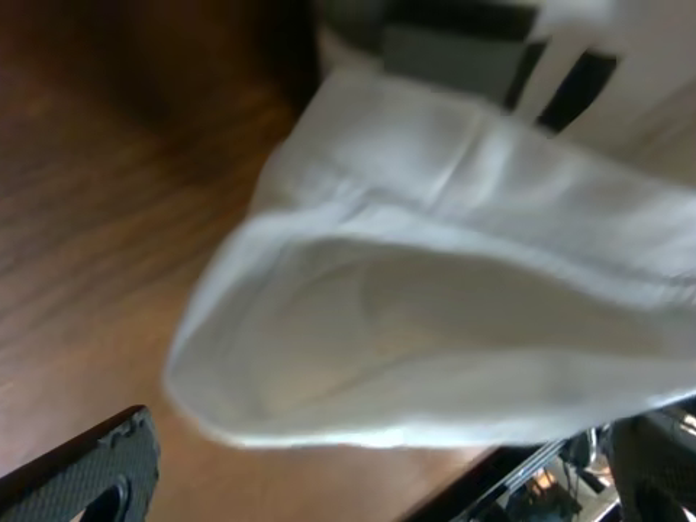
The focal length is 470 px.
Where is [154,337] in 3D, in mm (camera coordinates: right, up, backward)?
(-55, -22, -139)

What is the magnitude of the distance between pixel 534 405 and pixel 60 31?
113 mm

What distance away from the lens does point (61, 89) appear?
0.09 m

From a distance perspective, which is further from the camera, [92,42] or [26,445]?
[26,445]

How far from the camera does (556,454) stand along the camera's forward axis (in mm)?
410

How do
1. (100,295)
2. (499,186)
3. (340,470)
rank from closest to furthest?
(499,186), (100,295), (340,470)

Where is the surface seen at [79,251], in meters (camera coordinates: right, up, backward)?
(-0.062, 0.002, -0.114)

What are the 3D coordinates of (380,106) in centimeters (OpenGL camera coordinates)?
(0.6, 2.6, -7.8)

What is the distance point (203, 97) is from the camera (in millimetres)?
108

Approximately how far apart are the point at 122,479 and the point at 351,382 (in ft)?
0.14

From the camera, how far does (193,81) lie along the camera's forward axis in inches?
4.15

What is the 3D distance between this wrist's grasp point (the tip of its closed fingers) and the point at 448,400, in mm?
16

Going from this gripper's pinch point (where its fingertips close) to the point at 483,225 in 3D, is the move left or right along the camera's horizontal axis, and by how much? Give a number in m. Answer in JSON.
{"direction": "right", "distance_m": 0.018}

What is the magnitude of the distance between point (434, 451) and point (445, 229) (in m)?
0.26

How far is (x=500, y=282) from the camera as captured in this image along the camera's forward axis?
9.0 cm

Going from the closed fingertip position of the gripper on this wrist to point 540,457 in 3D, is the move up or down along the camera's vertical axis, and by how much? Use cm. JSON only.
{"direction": "down", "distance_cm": 13.7}

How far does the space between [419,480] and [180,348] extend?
0.28m

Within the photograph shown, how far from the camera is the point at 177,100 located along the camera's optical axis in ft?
0.35

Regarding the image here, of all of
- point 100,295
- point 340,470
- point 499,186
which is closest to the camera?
point 499,186

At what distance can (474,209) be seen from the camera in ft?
0.27

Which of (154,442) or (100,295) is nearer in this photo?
(154,442)

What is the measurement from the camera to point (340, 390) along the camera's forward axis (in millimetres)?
91

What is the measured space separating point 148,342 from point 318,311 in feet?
0.23

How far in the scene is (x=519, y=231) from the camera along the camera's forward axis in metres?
0.08

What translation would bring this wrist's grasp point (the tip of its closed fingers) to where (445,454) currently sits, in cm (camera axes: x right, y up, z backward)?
(6.1, -10.0, -22.5)

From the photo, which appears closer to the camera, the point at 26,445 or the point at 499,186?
the point at 499,186

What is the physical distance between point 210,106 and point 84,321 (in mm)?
64
